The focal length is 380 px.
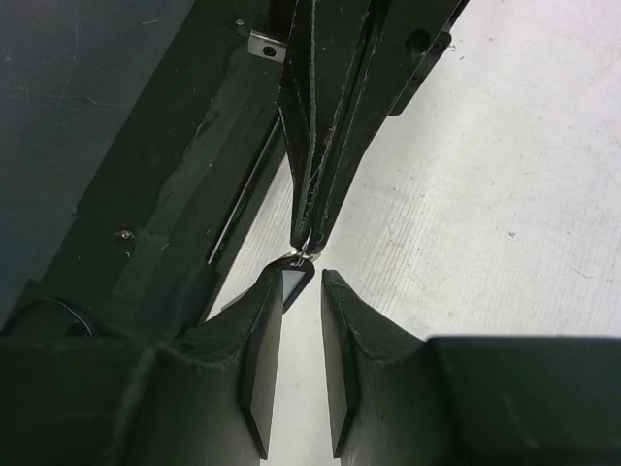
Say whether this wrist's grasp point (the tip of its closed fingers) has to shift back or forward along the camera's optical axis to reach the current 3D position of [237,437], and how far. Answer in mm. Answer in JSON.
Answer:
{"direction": "back", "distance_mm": 84}

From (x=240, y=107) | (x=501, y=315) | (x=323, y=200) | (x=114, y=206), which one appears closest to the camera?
(x=323, y=200)

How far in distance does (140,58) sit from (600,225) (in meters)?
0.473

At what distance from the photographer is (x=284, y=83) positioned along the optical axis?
0.171m

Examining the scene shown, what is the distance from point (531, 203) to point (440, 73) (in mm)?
155

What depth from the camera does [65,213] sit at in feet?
1.151

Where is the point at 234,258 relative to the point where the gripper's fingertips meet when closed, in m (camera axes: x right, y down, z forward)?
(-0.064, 0.006, 0.196)

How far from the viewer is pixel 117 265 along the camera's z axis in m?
0.340

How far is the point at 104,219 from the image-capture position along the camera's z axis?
349 millimetres

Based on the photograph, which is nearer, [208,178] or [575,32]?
[208,178]

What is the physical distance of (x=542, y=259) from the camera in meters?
0.339

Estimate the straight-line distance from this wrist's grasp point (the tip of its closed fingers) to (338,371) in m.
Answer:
0.073

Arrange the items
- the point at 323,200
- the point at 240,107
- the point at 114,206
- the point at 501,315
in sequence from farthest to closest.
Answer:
the point at 240,107
the point at 114,206
the point at 501,315
the point at 323,200

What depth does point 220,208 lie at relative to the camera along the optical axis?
1.158ft

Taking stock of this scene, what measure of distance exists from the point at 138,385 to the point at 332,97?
0.369 ft

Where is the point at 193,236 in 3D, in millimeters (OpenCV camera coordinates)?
(-104, 4, 347)

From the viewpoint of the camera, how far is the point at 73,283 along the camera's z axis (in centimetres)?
33.6

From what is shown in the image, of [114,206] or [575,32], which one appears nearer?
[114,206]

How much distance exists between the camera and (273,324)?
109 millimetres

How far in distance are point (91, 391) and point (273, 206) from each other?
1.062 feet

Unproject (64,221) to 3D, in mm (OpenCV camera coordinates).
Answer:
(-225, -9, 349)

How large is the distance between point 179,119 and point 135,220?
0.107 m

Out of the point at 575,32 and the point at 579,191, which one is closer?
the point at 579,191

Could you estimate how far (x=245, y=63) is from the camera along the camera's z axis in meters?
0.385

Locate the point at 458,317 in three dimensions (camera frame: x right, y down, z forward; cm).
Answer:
(12.9, 7.4, 32.8)

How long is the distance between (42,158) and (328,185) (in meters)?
0.352

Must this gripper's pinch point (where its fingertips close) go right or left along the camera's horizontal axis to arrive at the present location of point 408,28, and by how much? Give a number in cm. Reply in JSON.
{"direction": "right", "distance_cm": 3.4}
